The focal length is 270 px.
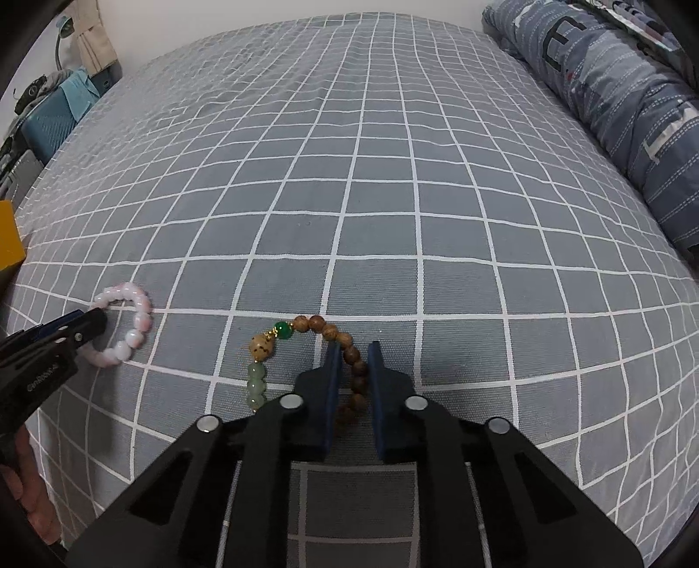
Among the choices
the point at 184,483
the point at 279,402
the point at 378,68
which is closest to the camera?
the point at 184,483

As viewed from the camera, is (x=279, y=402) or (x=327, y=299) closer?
(x=279, y=402)

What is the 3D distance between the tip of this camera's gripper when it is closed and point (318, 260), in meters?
0.060

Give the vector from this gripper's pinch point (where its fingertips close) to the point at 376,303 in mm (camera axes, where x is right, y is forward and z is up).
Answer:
(9, 8, 27)

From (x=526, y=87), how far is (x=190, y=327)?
27.02 inches

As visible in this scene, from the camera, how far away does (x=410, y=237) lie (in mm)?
161

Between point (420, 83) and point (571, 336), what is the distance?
0.401 meters

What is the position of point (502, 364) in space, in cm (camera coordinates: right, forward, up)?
(7.4, 11.8, -4.1)

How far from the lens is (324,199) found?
0.179m

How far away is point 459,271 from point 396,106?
0.246 metres

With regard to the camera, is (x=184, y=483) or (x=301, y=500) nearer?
(x=184, y=483)

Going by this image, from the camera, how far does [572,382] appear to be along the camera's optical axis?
0.354 feet

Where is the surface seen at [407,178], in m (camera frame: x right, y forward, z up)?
(0.039, 0.194, 0.082)

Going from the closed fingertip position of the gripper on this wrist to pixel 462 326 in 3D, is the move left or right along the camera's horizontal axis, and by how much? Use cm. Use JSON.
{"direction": "right", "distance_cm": 5.3}

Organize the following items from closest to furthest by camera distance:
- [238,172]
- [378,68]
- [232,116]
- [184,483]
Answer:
1. [184,483]
2. [238,172]
3. [232,116]
4. [378,68]

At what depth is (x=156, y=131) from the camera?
280 millimetres

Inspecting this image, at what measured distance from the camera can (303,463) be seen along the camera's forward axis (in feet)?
0.317

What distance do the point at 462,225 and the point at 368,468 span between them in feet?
0.502

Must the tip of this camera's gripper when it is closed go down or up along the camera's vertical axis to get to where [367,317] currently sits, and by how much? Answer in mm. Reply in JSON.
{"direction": "up", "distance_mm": 20}

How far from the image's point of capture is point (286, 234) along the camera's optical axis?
0.162 metres

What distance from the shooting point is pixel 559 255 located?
0.154m

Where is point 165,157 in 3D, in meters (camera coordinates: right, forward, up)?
(-0.224, 0.230, 0.148)

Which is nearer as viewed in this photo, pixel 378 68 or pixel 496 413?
pixel 496 413

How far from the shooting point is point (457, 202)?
180mm

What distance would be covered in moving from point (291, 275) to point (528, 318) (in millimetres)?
137

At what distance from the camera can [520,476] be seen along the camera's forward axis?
0.043 meters

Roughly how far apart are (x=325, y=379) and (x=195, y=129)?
35.4cm
